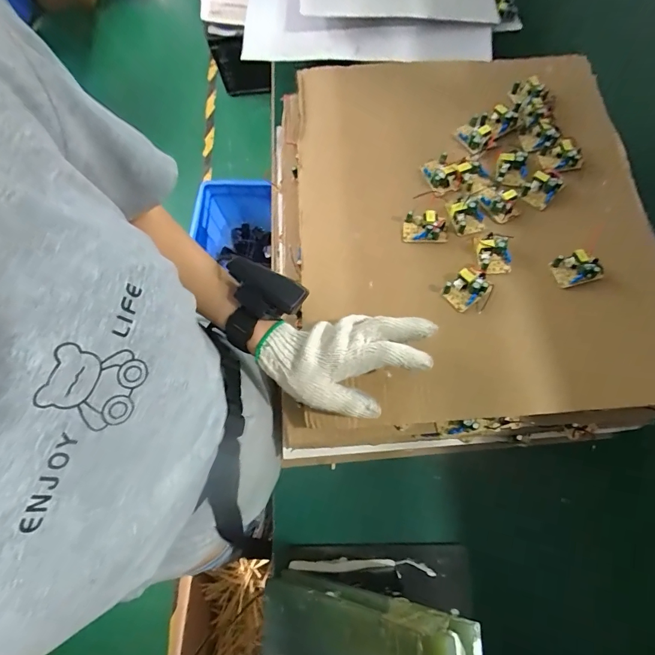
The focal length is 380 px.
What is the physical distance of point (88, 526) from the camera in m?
0.196

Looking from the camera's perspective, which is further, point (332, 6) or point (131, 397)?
point (332, 6)

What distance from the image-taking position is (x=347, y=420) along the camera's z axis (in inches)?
14.33

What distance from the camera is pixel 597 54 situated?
723 mm

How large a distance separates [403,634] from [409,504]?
32.2cm

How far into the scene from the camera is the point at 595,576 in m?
0.451

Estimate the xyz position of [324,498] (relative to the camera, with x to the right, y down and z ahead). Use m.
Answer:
(-0.003, 0.266, 0.560)

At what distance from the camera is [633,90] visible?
0.778 meters

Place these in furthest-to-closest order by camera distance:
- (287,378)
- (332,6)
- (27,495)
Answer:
(332,6) > (287,378) > (27,495)

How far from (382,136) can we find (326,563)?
578 millimetres

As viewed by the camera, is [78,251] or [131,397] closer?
[78,251]

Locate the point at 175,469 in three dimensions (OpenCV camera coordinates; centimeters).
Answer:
(-9.8, 9.5, 24.8)

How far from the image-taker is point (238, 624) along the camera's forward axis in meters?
0.936

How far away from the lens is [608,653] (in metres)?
0.412

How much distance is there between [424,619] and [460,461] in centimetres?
33.1

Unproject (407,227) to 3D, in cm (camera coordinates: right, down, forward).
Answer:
(9.7, -11.5, 45.4)

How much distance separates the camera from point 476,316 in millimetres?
402

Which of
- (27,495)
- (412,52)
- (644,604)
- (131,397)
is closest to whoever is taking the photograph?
(27,495)

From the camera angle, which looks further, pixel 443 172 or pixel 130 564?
pixel 443 172

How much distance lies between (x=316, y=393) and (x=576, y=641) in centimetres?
48.9

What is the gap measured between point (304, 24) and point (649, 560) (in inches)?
37.57

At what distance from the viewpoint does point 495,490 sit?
1.712ft

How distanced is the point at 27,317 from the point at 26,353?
1.6 centimetres
